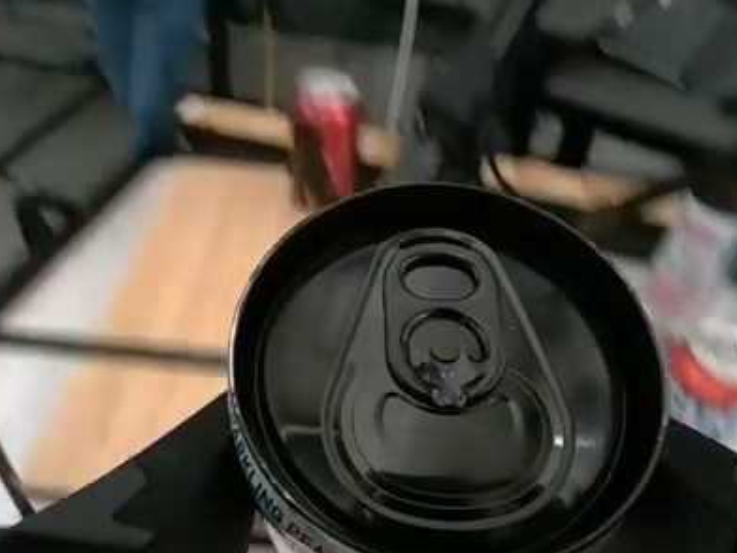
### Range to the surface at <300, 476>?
Approx. 7.2 cm.

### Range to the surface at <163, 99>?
Approx. 175.7 cm.

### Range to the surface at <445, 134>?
Approx. 65.2 cm.

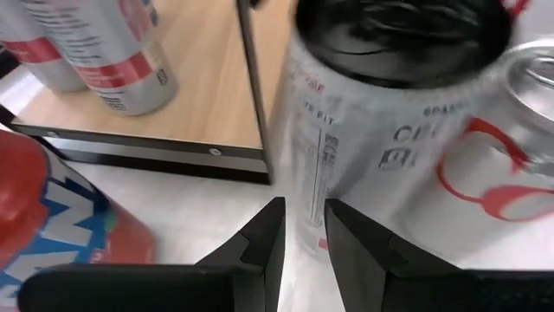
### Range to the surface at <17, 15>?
Approx. 17.2 cm.

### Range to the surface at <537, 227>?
Approx. 19.3 cm.

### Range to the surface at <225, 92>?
Approx. 21.5 cm.

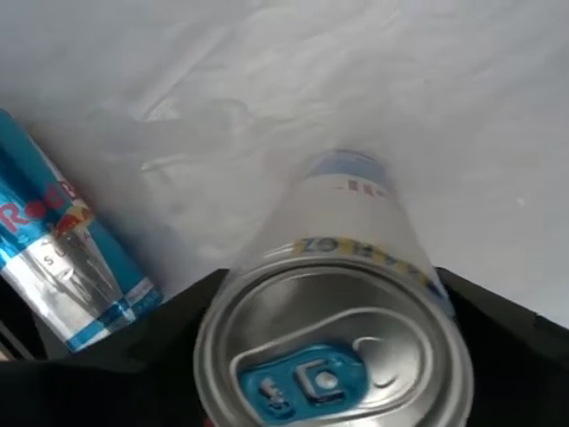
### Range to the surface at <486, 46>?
Approx. 16.1 cm.

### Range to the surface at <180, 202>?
Approx. 20.1 cm.

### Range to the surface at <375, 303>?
Approx. 6.7 cm.

